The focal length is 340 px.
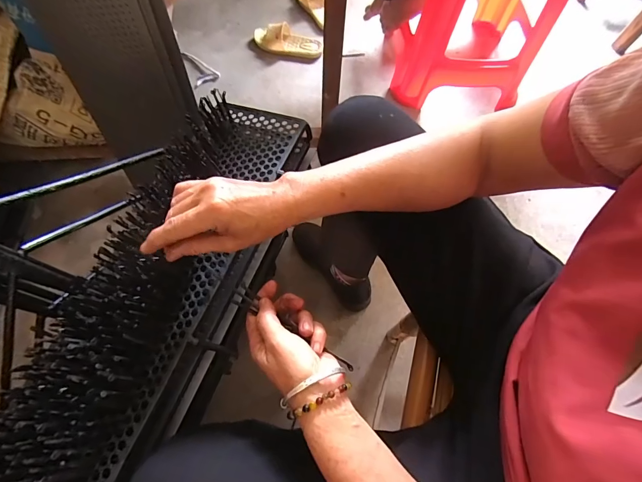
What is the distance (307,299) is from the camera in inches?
31.47

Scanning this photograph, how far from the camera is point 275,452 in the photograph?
0.307 metres

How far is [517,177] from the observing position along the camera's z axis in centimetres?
32.6

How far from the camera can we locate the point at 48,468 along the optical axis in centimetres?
27.5

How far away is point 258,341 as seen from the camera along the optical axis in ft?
1.076

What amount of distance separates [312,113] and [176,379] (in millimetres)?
867

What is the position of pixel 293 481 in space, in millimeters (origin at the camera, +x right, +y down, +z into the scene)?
(-23, 202, 286)

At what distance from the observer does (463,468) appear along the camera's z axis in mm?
357

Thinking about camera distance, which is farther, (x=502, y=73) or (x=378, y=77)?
(x=378, y=77)

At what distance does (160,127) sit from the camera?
0.649m

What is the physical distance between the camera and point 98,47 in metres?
0.515

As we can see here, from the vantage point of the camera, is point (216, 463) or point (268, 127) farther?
point (268, 127)

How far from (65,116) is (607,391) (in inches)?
38.92

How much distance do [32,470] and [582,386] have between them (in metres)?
0.422

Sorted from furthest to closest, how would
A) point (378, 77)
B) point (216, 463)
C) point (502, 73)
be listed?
point (378, 77), point (502, 73), point (216, 463)

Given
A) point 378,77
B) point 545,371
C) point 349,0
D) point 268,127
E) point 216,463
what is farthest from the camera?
point 349,0

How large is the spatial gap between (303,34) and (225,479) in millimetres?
1276

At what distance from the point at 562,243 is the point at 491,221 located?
2.060 ft

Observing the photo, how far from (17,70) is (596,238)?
3.311 ft

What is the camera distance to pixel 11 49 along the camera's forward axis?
71.1cm

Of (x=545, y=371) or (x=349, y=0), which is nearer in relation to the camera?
(x=545, y=371)

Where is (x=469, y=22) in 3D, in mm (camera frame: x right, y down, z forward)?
(532, -783, 1228)

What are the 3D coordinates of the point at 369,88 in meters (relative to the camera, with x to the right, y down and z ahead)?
(0.152, -0.486, 1.089)
